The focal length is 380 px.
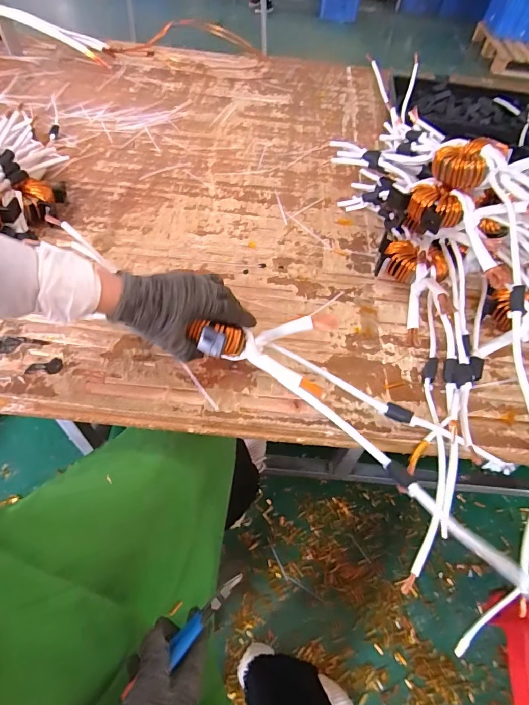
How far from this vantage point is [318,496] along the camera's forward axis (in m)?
1.10

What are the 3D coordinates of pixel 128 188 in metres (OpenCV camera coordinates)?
(-0.250, -0.302, 0.706)

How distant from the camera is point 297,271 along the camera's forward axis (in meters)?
0.61

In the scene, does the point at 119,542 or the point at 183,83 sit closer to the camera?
the point at 119,542

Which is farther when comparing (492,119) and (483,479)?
(483,479)

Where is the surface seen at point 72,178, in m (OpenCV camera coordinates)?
(-0.354, -0.322, 0.707)

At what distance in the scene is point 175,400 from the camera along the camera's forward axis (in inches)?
18.00

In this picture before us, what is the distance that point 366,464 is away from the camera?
3.286ft

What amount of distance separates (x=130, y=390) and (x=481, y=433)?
0.43m

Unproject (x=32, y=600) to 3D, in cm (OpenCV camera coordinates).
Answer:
(-23.0, 24.5, 37.9)

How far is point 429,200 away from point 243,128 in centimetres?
53.3

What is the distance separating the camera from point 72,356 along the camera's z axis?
48.1 centimetres

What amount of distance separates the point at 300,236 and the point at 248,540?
2.620ft

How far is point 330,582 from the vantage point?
38.50 inches

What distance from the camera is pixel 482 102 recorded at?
0.89m

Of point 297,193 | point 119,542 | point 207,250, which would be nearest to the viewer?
point 119,542

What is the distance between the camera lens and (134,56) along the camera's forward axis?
104.9 cm

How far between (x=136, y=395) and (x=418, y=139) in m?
0.56

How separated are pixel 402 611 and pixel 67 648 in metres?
0.86

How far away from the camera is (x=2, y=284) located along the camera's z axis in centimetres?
31.9

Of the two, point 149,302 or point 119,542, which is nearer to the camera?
point 149,302

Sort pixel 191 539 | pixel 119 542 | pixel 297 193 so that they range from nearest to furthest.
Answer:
pixel 119 542, pixel 191 539, pixel 297 193

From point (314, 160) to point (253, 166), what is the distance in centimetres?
13.4
